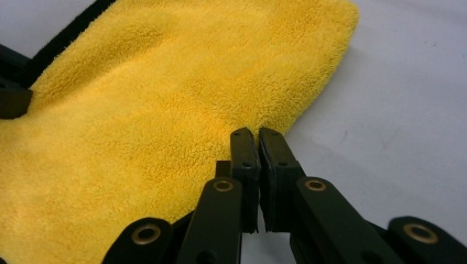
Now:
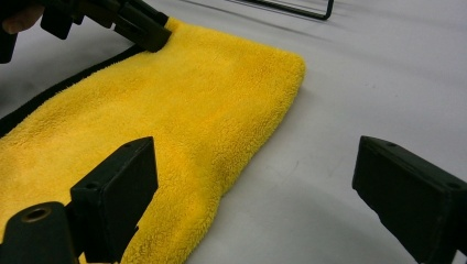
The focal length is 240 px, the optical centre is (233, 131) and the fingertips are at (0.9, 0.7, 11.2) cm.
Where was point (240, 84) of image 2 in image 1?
[278, 38]
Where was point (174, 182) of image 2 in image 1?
[216, 152]
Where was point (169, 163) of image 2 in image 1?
[204, 130]
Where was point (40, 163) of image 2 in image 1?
[46, 131]
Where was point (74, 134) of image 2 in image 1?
[84, 100]
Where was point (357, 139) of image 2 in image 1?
[416, 106]
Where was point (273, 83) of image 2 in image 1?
[320, 36]
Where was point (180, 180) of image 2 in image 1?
[222, 150]
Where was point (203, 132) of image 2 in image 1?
[240, 90]
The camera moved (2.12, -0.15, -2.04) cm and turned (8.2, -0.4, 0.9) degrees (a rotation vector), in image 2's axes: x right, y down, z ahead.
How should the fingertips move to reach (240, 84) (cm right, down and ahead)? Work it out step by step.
Match in image 1: (278, 38)
Lens distortion: small
Corrected for the turn = (278, 38) rotated by (-8.2, 0.4, -0.9) degrees = (277, 75)
Disparity in x = 277 - 240 = 37 px
Pixels from centre = 277 - 233 = 44 px
Depth = (focal length * move right - pixels from centre * move ahead) / disparity = (240 * 2.12 - 44 * (-2.04)) / 37 = (508.8 - (-89.76)) / 37 = 598.56 / 37 = 16.2 cm
Right of the camera = (x - centre x) * depth / focal length = (240 - 233) * 16.2 / 240 = 0.5 cm
Down from the camera = (y - centre y) * depth / focal length = (84 - 131) * 16.2 / 240 = -3.2 cm
From the fingertips = (right, down, depth) - fingertips = (0.5, -3.2, 16.2) - (0.9, 0.7, 11.2) = (-0.4, -3.9, 5.0) cm
If I closed now, would that point be between the fingertips? no
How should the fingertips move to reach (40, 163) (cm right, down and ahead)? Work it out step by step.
Match in image 1: (46, 131)
Lens distortion: small
Corrected for the turn = (46, 131) rotated by (-8.2, 0.4, -0.9) degrees = (47, 168)
Disparity in x = 47 - 40 = 7 px, too small to triangulate
Depth ≈ 14.8 cm
Right of the camera = (x - centre x) * depth / focal length = (40 - 233) * 14.8 / 240 = -11.9 cm
Down from the camera = (y - centre y) * depth / focal length = (163 - 131) * 14.8 / 240 = 2.0 cm
From the fingertips = (right, down, depth) - fingertips = (-11.9, 2.0, 14.8) - (0.9, 0.7, 11.2) = (-12.8, 1.3, 3.6) cm
If I closed now, would that point be between the fingertips? no
